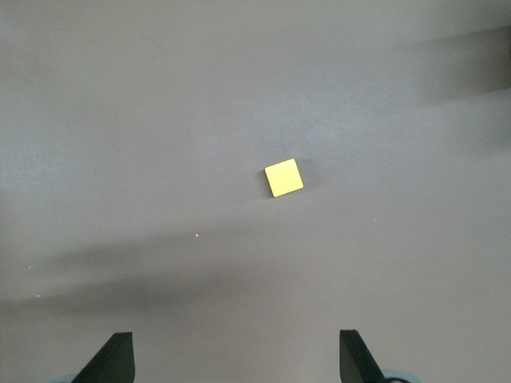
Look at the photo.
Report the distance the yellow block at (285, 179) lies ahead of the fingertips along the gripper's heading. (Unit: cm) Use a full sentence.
Along where the gripper points, the separation between its tips and the yellow block at (285, 179) is 40.1 cm.
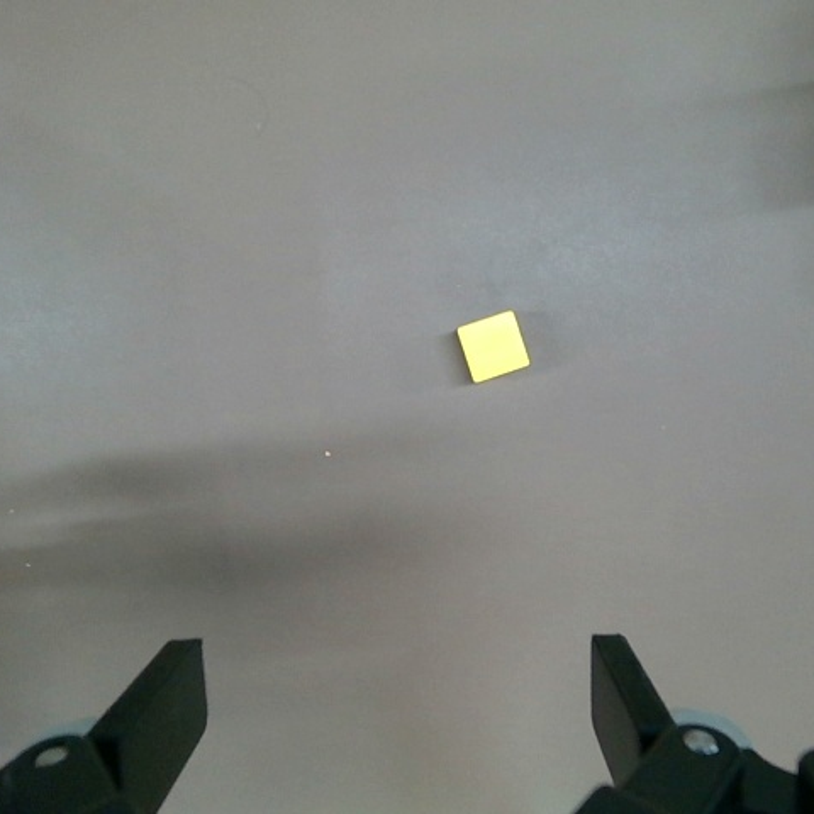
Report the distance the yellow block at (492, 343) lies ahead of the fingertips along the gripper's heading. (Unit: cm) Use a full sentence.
Along where the gripper points, the separation between its tips and the yellow block at (492, 343) is 39.8 cm.
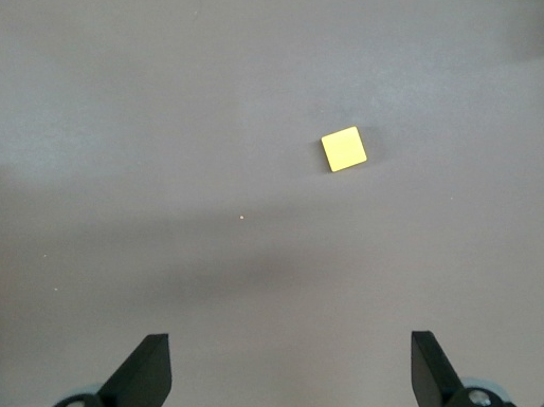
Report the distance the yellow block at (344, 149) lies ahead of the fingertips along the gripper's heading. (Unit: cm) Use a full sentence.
Along where the gripper points, the separation between its tips and the yellow block at (344, 149) is 39.7 cm.
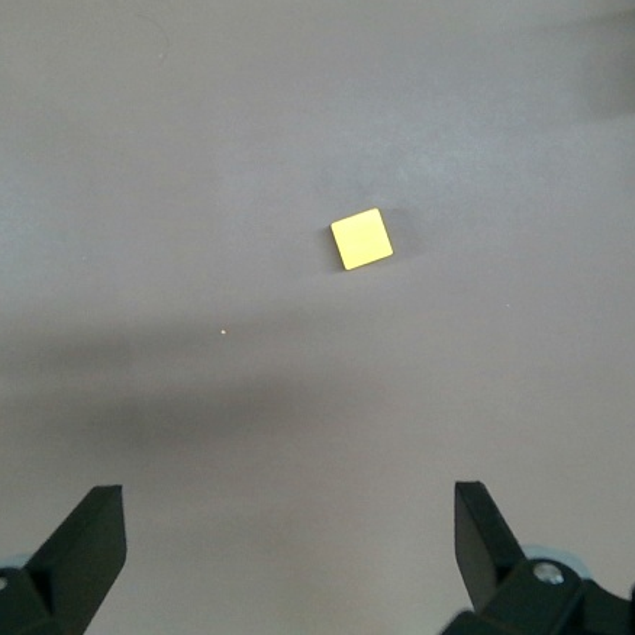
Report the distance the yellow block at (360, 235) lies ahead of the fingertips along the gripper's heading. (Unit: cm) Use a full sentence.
Along where the gripper points, the separation between its tips and the yellow block at (360, 235) is 40.2 cm.
